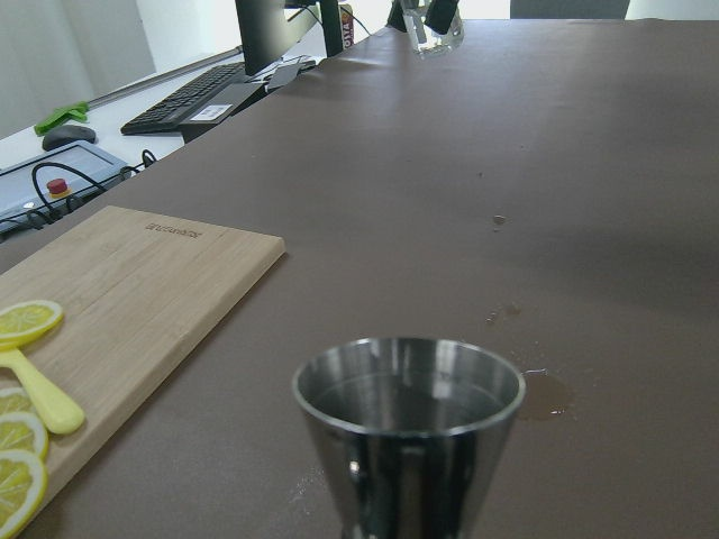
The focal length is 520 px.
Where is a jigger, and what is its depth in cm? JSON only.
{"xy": [410, 416], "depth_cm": 14.0}
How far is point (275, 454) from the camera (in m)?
0.33
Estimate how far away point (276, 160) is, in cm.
70.0
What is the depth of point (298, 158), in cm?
69.7
